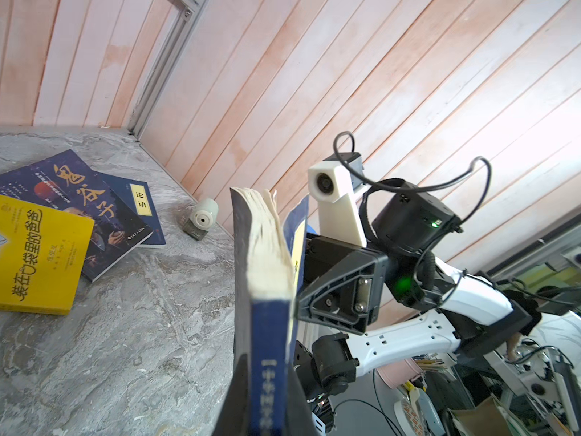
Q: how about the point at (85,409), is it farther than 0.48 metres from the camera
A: No
